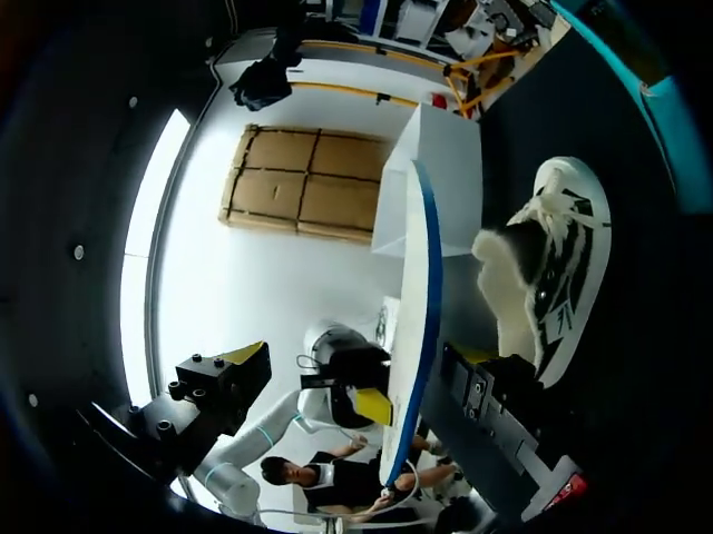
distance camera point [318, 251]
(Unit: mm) 1595mm
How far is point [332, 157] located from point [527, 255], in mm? 1578mm
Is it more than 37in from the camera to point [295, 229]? Yes
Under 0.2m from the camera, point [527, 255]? Yes
